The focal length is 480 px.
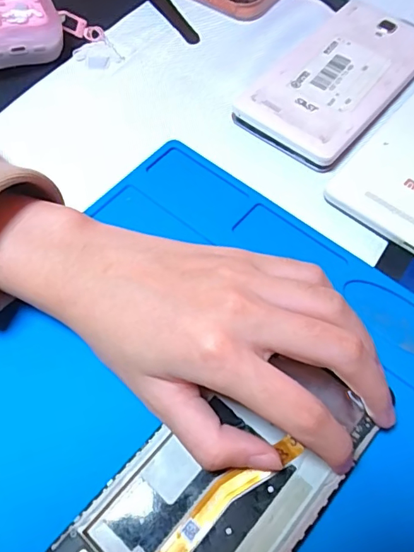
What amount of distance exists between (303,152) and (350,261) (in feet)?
0.236

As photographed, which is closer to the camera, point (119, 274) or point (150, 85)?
point (119, 274)

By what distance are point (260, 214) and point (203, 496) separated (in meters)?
0.145

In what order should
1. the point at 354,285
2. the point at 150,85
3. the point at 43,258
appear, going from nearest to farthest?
the point at 43,258 < the point at 354,285 < the point at 150,85

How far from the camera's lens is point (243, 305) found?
178 millimetres

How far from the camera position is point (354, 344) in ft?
0.576

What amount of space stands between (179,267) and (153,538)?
107 mm

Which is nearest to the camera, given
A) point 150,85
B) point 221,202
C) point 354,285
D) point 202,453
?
point 202,453

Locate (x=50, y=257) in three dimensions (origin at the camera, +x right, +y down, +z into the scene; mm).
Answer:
(-67, -8, 204)

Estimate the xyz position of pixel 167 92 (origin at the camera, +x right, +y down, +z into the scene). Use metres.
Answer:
(-0.026, -0.121, 0.313)

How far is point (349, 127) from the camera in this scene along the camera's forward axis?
10.92 inches

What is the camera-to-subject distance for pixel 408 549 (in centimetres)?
18.5

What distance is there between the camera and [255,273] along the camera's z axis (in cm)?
19.5

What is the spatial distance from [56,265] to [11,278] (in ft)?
0.069

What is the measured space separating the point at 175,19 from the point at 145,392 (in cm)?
28.7

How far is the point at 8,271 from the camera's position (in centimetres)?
20.4

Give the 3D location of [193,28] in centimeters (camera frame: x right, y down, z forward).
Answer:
(-1.0, -17.8, 34.2)

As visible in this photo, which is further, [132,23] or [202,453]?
[132,23]

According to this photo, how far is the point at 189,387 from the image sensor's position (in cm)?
19.2

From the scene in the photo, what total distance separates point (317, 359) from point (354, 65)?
215mm

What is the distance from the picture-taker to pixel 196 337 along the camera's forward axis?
0.172 m

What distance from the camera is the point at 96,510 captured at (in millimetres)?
189

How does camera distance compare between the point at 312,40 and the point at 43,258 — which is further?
the point at 312,40
